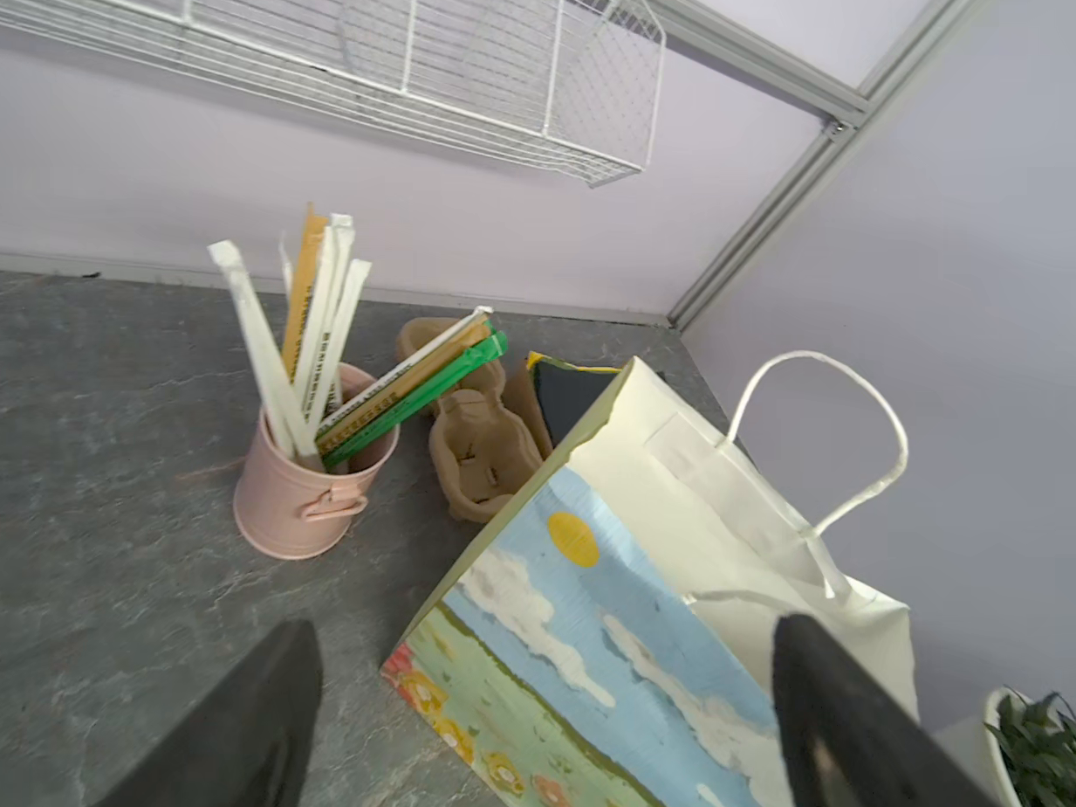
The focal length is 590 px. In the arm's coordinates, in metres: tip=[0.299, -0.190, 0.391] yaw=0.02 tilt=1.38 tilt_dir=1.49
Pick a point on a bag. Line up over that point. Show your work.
Bag: pixel (579, 660)
Going straight down, the gripper lands: below the image
Offset right in the image ≈ 0.134 m
Offset up in the image ≈ 0.099 m
Image right, in the arm's axes = (cos(yaw), sin(yaw)) = (cos(0.02), sin(0.02)) = (1.000, 0.020)
Image up, in the arm's axes = (-sin(yaw), cos(yaw)) = (-0.020, 1.000)
Move = offset right × image right + offset up × image up = 0.134 × (1.000, 0.020) + 0.099 × (-0.020, 1.000) = (0.132, 0.102) m
New position = tip + move = (0.299, -0.190) + (0.132, 0.102) = (0.431, -0.088) m
Distance to move = √(0.132² + 0.102²) = 0.167 m
Lined up before moving (within 0.02 m)? 0.167 ≥ 0.02, so no
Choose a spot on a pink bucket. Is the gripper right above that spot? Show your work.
Pink bucket: pixel (294, 507)
Going straight down, the gripper lands: below the image
Offset right in the image ≈ -0.025 m
Offset up in the image ≈ 0.202 m
Image right, in the arm's axes = (cos(yaw), sin(yaw)) = (cos(0.02), sin(0.02)) = (1.000, 0.020)
Image up, in the arm's axes = (-sin(yaw), cos(yaw)) = (-0.020, 1.000)
Move = offset right × image right + offset up × image up = -0.025 × (1.000, 0.020) + 0.202 × (-0.020, 1.000) = (-0.029, 0.202) m
New position = tip + move = (0.299, -0.190) + (-0.029, 0.202) = (0.270, 0.012) m
Distance to move = √((-0.029)² + 0.202²) = 0.204 m
Lined up (within 0.02 m)? 0.204 ≥ 0.02, so no
